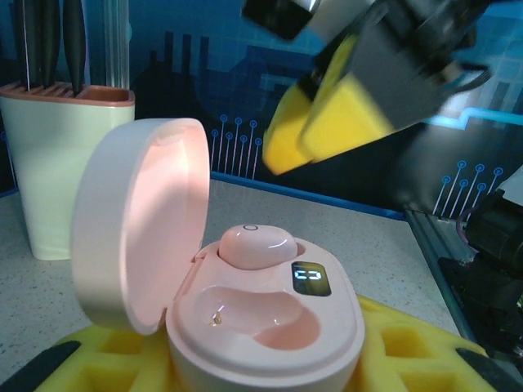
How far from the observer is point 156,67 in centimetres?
75.1

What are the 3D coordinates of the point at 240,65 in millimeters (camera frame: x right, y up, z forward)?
(-46, 292, 708)

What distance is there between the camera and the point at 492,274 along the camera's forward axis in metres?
0.400

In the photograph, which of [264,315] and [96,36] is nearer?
[264,315]

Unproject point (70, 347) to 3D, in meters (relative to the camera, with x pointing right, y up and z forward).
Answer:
(-0.038, -0.030, 0.063)

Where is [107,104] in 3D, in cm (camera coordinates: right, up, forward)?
(-16.6, 9.7, 34.0)

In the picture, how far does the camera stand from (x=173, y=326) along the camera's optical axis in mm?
63

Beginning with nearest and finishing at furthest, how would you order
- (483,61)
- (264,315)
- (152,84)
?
(264,315) → (483,61) → (152,84)

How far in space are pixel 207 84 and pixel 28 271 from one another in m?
0.527

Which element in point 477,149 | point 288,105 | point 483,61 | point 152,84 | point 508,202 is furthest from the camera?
point 152,84

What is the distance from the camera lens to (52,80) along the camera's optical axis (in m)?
0.388

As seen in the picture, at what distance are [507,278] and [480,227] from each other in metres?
0.071

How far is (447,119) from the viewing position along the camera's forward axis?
65.1 cm

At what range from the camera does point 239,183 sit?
0.779 m

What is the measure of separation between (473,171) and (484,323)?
0.391 meters

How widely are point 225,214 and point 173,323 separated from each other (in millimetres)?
518

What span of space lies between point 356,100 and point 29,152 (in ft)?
1.140

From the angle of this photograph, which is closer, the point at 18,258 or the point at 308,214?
the point at 18,258

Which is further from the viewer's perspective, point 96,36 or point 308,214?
point 96,36

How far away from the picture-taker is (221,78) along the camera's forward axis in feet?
2.386

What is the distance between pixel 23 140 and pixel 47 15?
0.538 feet

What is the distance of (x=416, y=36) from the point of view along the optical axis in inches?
6.41

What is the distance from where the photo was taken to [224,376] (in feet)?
0.172
